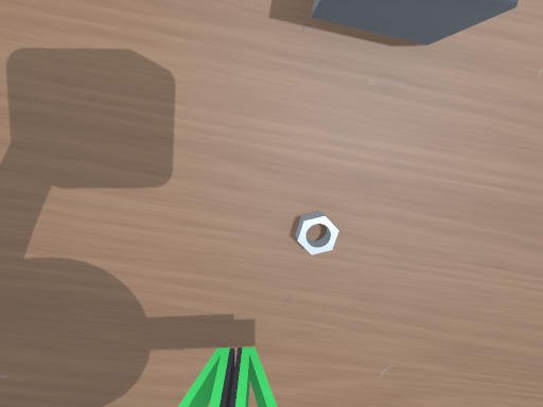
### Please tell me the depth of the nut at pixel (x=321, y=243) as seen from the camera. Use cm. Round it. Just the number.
12

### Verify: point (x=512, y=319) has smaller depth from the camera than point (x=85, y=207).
no

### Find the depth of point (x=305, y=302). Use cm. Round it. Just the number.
13

